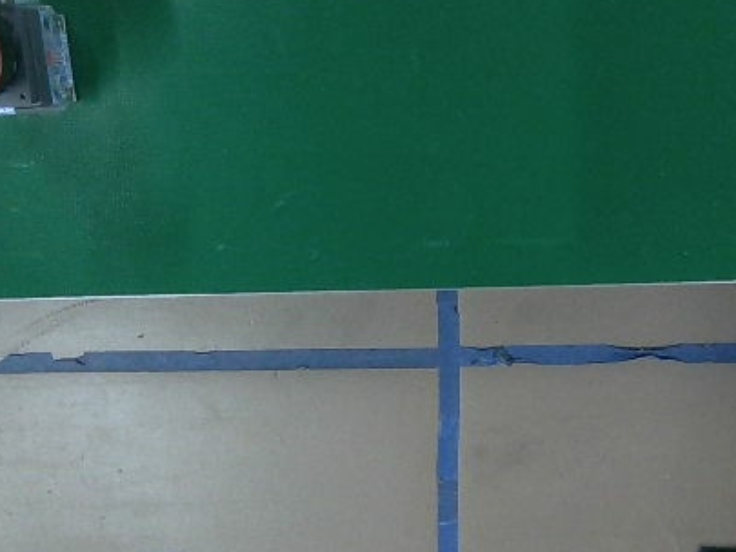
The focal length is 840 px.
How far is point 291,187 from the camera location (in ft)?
1.046

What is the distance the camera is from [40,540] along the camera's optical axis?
42.6 centimetres

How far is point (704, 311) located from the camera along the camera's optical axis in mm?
394

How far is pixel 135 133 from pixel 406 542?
0.238m

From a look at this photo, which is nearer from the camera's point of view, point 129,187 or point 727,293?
point 129,187

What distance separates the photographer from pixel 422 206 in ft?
1.044

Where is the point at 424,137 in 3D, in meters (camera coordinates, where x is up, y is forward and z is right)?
(0.052, 0.314, 0.021)

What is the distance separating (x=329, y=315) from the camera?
1.311ft

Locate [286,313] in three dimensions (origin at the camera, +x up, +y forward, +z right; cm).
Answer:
(-1.8, 40.0, -3.9)

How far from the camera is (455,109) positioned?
31.2 cm

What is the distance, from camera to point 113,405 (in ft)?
1.350

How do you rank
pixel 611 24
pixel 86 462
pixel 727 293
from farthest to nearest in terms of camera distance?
1. pixel 86 462
2. pixel 727 293
3. pixel 611 24

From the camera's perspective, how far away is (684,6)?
30.2 centimetres

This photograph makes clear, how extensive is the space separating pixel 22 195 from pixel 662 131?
24.3cm

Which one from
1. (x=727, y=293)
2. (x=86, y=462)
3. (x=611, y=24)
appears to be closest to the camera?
(x=611, y=24)

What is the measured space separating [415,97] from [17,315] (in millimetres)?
224

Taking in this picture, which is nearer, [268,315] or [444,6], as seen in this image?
[444,6]

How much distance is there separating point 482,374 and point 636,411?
3.02 inches

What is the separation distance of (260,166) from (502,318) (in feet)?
0.475

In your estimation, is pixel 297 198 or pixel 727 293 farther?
pixel 727 293

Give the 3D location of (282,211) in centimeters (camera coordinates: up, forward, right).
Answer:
(2.5, 32.0, -3.3)

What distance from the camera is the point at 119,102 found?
1.034 feet

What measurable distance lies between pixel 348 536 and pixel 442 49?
24.4 centimetres
